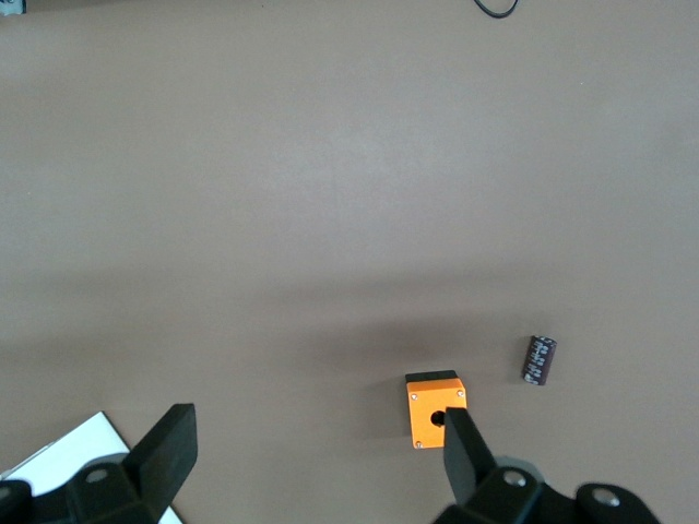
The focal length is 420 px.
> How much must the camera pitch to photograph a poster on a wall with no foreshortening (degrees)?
Approximately 82°
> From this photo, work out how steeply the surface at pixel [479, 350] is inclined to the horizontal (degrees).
Approximately 0°
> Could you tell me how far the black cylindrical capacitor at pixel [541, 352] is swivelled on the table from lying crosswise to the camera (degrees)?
Approximately 78°
